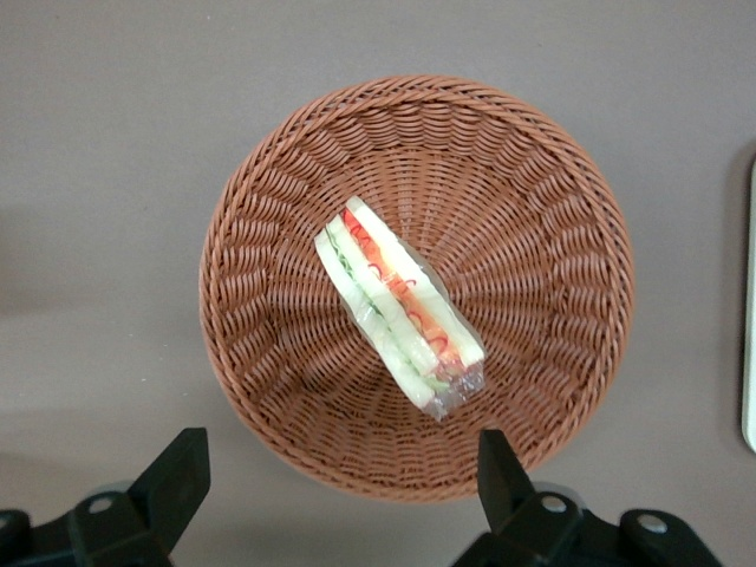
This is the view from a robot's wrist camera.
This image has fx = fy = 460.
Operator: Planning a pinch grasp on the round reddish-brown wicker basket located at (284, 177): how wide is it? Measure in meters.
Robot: 0.287 meters
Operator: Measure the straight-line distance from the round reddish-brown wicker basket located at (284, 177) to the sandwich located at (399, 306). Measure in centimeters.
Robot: 12.7 centimeters
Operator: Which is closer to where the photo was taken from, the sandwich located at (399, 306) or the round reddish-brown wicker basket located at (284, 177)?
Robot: The sandwich
